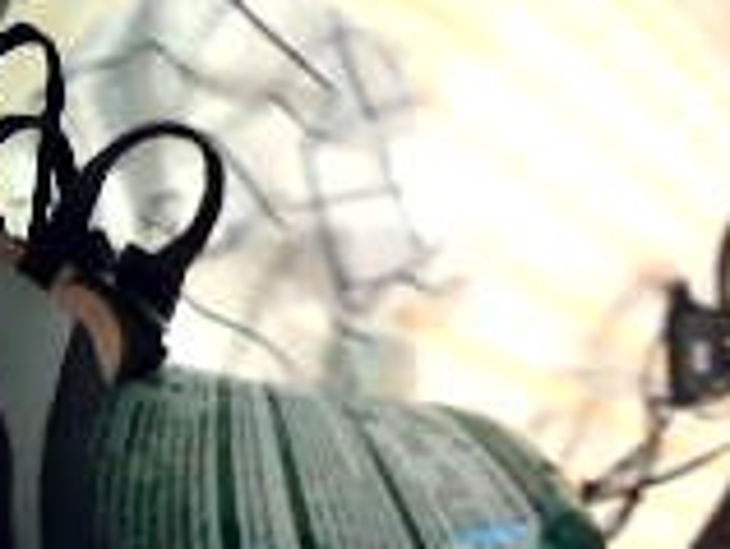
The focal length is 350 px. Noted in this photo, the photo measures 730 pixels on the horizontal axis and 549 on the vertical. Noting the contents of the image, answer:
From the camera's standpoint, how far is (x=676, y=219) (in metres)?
0.204

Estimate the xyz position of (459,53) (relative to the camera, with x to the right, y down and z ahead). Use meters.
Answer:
(0.060, -0.158, 0.212)

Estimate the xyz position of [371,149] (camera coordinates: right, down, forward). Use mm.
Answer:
(2, -82, 225)

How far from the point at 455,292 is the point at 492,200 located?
69 millimetres

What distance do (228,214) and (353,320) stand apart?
113 millimetres

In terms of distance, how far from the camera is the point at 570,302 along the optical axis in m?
0.225

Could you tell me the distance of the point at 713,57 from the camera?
0.566 ft

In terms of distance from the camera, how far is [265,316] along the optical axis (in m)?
0.250

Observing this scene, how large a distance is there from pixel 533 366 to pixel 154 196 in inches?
11.98

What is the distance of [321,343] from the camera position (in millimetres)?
246

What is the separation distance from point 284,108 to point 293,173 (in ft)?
0.149

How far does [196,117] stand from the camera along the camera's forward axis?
236mm

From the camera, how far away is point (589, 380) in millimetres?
231

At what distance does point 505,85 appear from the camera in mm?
211

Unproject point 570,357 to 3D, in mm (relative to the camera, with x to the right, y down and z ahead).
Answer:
(149, 67, 230)

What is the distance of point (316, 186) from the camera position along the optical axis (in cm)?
23.2

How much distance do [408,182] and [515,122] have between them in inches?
3.45

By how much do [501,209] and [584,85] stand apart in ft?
0.396
